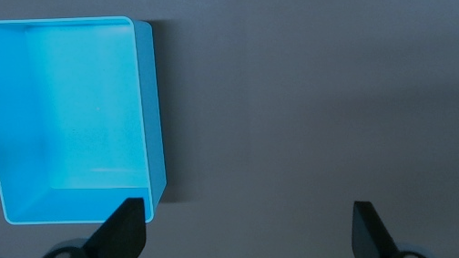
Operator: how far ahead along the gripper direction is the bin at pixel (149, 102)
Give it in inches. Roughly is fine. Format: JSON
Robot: {"answer_in": 16}
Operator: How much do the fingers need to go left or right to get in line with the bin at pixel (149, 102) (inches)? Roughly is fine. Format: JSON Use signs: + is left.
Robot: {"left_in": 7}
